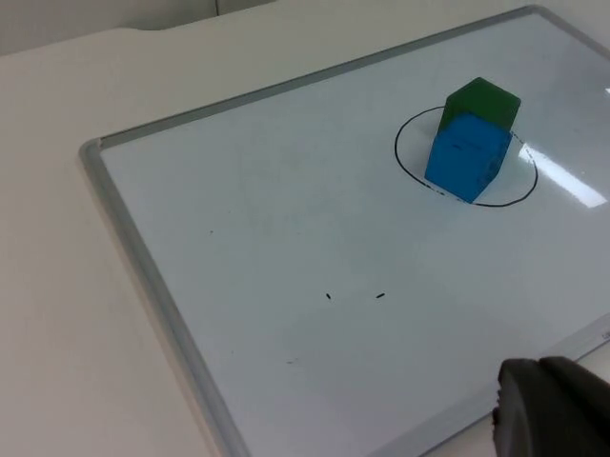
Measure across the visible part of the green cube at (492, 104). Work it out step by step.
Actual size ≈ 6.6 cm
Edges: (445, 104), (519, 104)
Apparent size = 519 - 445 = 74 px
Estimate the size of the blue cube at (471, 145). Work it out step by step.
Actual size ≈ 6.7 cm
Edges: (449, 190), (484, 120)
Apparent size = √((484 - 449)² + (190 - 120)²) = 78 px
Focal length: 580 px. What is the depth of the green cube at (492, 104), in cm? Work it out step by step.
Depth = focal length · actual size / apparent size = 580 · 6.6 / 74 = 51.7 cm
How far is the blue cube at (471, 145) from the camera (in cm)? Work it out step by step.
Depth = focal length · actual size / apparent size = 580 · 6.7 / 78 = 49.8 cm
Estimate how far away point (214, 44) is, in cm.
67.9
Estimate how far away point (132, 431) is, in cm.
38.2
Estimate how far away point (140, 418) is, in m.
0.387
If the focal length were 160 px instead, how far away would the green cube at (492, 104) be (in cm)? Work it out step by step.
Depth = focal length · actual size / apparent size = 160 · 6.6 / 74 = 14.3 cm
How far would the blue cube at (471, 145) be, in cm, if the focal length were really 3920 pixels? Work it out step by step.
Depth = focal length · actual size / apparent size = 3920 · 6.7 / 78 = 336.7 cm
